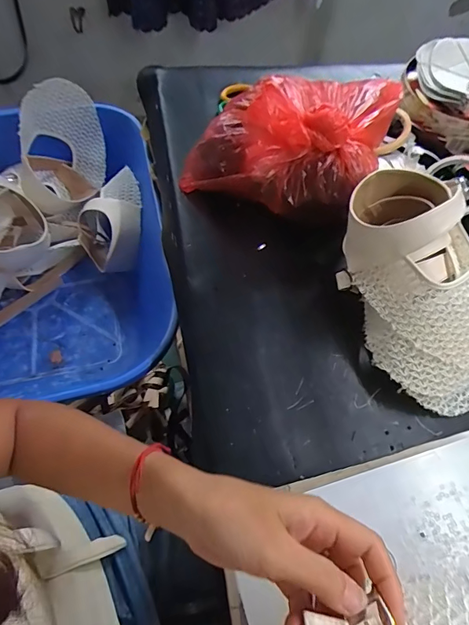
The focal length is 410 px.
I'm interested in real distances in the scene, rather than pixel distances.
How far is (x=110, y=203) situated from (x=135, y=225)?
0.058 m

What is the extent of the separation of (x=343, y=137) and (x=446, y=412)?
325 mm

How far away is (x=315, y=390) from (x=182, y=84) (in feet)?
1.786

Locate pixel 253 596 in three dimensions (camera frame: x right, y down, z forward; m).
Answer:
(0.015, 0.223, 0.320)

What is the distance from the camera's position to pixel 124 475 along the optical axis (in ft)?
0.922

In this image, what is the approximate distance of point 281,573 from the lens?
217 millimetres

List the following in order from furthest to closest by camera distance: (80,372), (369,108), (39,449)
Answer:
1. (80,372)
2. (369,108)
3. (39,449)

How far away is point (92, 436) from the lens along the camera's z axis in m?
0.313

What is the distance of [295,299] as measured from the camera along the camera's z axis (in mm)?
503

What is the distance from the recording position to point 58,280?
795 millimetres

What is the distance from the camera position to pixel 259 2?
50.49 inches

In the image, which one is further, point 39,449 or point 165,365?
point 165,365

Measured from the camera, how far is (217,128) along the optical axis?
503 millimetres

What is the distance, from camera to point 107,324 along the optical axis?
2.446 feet

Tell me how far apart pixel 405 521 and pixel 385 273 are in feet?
0.767

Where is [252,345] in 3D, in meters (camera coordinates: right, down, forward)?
(0.020, 0.038, 0.465)

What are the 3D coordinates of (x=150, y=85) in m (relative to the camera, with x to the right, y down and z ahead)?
(-0.151, -0.407, 0.732)

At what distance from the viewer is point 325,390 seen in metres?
0.449

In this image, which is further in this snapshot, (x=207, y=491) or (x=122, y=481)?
(x=122, y=481)

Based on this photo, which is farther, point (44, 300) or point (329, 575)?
point (44, 300)

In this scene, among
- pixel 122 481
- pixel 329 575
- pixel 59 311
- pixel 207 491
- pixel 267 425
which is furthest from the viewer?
pixel 59 311

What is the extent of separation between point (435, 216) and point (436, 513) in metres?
0.266

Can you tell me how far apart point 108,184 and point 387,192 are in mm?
522
